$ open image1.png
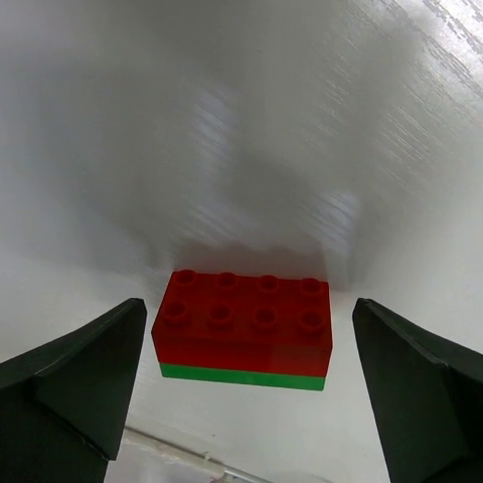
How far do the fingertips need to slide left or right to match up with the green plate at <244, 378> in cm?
left 0.2 centimeters
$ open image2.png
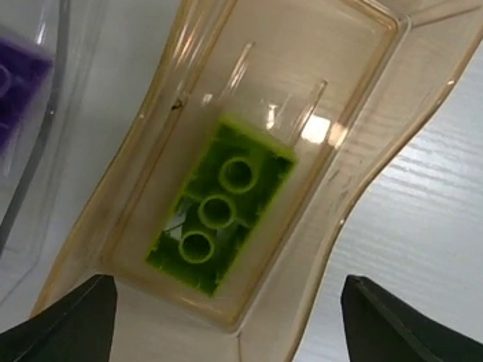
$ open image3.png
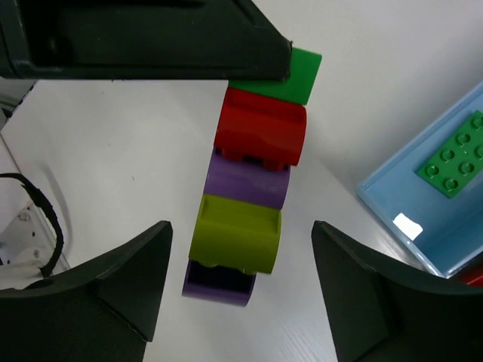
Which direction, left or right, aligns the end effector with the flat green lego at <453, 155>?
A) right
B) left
A)
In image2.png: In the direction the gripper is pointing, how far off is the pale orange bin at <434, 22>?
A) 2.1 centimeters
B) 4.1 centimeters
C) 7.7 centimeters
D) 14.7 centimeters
C)
